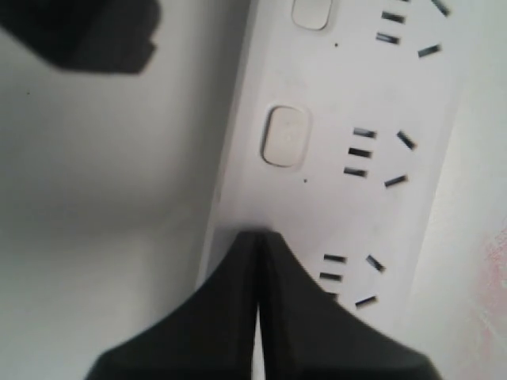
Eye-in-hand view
> Distance and direction, both horizontal and vertical, from the gripper's aim to the strip at 341,95? In mm, please.
25 millimeters to the right / 53 millimeters up
> Give the along-axis distance from the fingertip plane to the strip at 341,95. In mm, please.
13 millimeters
